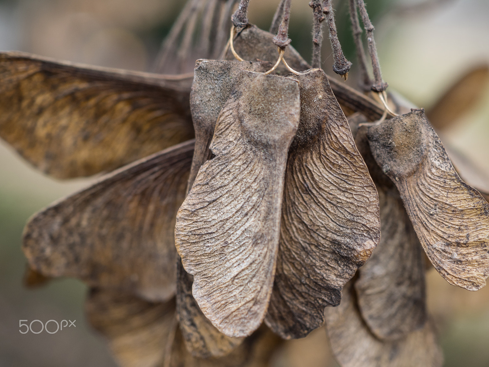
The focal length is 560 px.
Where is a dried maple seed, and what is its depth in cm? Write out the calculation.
Location: (320, 214)
Endpoints: (304, 335), (322, 71)
Size in the image = √((322 − 304)² + (335 − 71)²) = 265 px
True size ≈ 3.5 cm
Depth = focal length × true size ÷ size in the image = 560 × 3.5 ÷ 265 = 7.4 cm
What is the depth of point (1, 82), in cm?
9.2
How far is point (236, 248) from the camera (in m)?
0.071
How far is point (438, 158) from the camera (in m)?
0.075
